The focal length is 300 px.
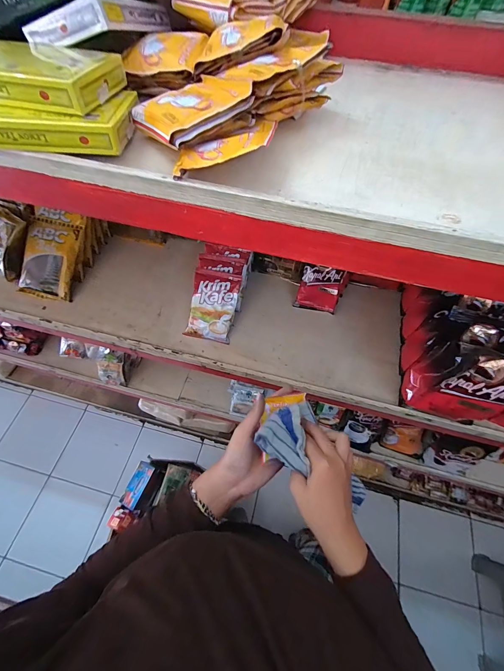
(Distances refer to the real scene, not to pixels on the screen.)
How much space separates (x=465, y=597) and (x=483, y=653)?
149 mm

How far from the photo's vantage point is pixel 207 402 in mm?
1009

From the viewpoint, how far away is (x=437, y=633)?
115.4cm

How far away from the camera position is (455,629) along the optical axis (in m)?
1.14

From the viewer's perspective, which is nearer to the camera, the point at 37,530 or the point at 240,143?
the point at 240,143

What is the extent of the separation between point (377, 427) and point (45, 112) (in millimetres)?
931

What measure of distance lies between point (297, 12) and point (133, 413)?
1.47 metres

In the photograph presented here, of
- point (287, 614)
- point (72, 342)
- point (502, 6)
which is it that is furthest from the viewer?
point (72, 342)

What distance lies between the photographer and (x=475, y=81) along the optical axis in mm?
427

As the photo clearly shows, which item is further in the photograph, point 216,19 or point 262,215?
point 216,19

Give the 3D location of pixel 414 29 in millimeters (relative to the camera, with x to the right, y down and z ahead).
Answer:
(237, -448, 430)

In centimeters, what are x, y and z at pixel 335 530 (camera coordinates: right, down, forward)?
(9.5, 22.0, 33.5)

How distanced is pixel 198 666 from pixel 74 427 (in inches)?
60.09

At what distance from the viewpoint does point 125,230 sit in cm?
80.2

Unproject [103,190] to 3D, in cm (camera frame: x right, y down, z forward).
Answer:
(-14.8, -14.5, 29.5)

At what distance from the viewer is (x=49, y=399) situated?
4.963ft

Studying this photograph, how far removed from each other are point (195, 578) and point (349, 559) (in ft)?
0.56

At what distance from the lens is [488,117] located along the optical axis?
1.223ft

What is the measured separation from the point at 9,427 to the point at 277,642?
5.709 ft

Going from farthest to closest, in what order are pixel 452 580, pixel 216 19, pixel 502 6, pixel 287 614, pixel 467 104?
pixel 452 580 > pixel 502 6 > pixel 467 104 > pixel 216 19 > pixel 287 614

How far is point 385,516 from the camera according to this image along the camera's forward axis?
50.36 inches

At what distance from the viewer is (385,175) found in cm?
30.6
